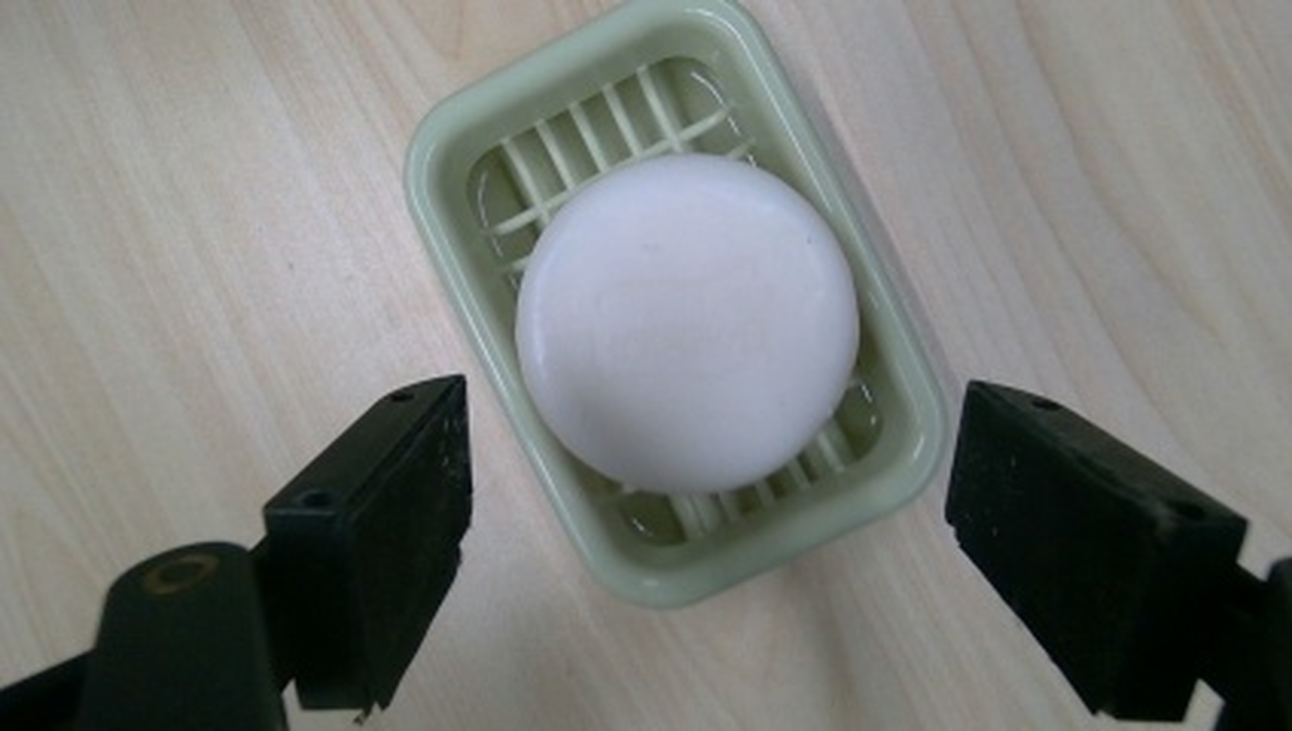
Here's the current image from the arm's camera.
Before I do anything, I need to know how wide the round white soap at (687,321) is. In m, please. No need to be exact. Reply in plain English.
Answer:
My estimate is 0.06 m.
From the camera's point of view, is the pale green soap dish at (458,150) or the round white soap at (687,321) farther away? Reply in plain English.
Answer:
I think the pale green soap dish.
